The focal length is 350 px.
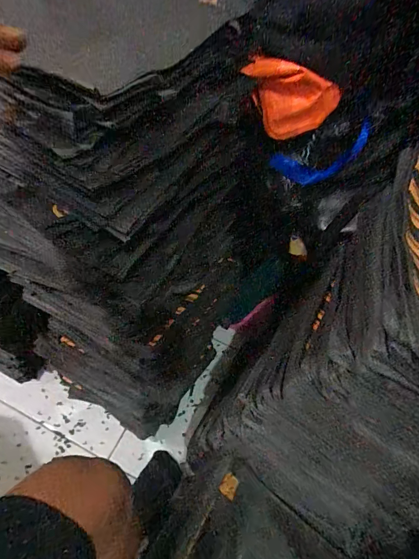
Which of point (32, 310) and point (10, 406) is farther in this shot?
point (10, 406)

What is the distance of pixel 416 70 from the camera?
0.518m

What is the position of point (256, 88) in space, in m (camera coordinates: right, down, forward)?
(0.069, -0.279, 0.506)

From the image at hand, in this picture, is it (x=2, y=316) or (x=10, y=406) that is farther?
(x=10, y=406)

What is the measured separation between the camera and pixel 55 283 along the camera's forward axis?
583 millimetres

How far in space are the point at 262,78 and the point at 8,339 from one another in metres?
0.664

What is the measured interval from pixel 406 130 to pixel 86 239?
552 mm

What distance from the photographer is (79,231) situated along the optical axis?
517 millimetres

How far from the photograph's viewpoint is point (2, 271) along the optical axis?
556 mm

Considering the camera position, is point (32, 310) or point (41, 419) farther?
point (41, 419)

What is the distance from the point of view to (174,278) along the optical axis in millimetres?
668

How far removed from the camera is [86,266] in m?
0.578

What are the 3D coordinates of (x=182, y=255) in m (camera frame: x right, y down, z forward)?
(-0.051, -0.045, 0.652)

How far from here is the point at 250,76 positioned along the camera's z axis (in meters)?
0.477

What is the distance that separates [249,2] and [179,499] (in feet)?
2.948

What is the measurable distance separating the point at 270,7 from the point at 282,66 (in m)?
0.068

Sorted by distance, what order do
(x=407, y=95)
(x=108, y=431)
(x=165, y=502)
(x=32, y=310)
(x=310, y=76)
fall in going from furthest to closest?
1. (x=108, y=431)
2. (x=165, y=502)
3. (x=32, y=310)
4. (x=407, y=95)
5. (x=310, y=76)

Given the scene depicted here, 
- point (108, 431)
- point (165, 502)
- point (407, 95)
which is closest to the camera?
point (407, 95)

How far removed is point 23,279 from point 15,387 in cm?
47.4

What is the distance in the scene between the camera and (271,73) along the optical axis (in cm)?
48.8

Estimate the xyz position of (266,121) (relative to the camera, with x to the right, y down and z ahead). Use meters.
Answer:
(0.091, -0.249, 0.547)

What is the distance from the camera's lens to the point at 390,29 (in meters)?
0.493

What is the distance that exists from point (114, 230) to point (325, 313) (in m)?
0.353
